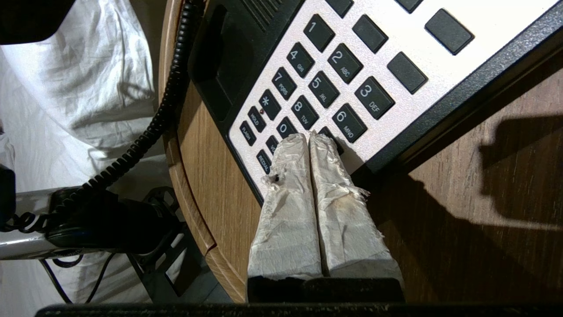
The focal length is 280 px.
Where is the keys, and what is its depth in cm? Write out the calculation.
Location: (325, 88)
Edge pixels: (314, 77), (333, 102)
Apparent size = √((333 − 314)² + (102 − 77)²) = 31 px
Real size ≈ 1.6 cm
Distance from the camera = focal length × real size ÷ apparent size = 280 × 1.6 ÷ 31 = 14.5 cm
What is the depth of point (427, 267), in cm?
14.7
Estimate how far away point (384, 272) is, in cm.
6.9
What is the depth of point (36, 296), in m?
0.765
